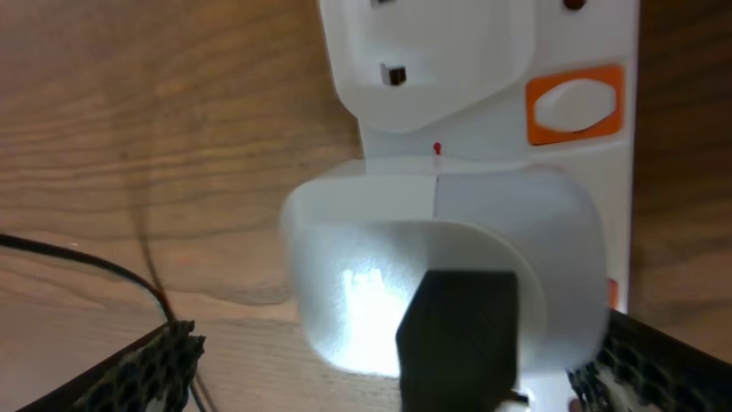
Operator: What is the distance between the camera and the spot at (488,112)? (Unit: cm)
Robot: 9 cm
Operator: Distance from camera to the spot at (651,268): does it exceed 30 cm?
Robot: no
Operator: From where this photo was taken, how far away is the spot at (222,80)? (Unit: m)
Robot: 0.14 m
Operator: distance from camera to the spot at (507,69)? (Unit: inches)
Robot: 3 in
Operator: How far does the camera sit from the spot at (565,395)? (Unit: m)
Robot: 0.11 m
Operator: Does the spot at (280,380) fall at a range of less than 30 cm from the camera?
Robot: yes
